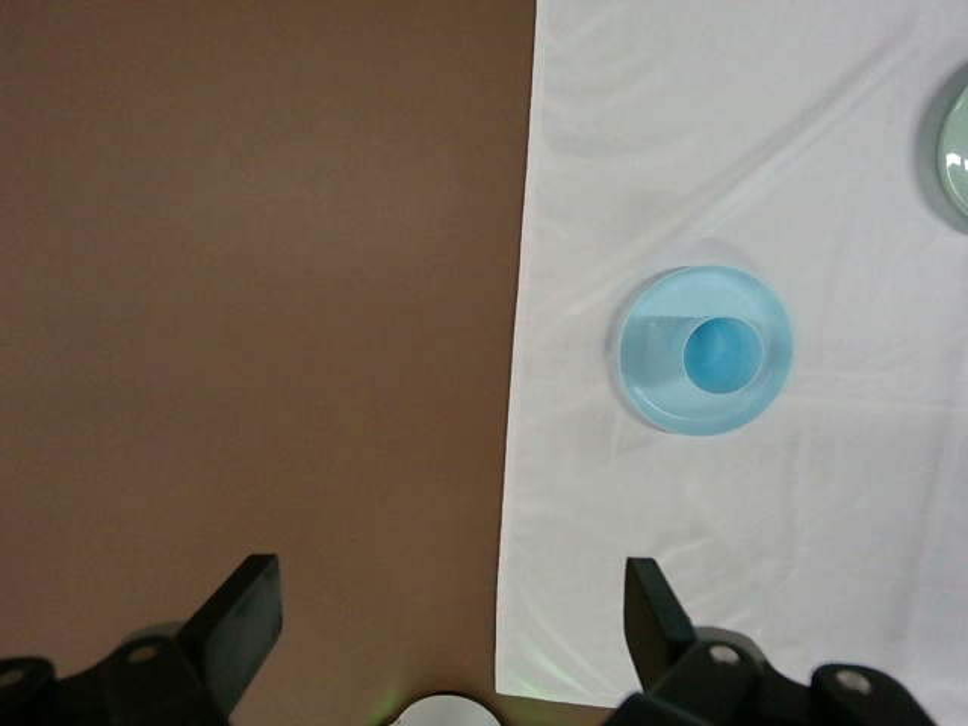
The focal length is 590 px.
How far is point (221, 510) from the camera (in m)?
0.696
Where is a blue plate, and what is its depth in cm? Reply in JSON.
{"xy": [707, 336], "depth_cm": 62.3}
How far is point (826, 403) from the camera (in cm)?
64.1
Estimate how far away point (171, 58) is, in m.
0.604
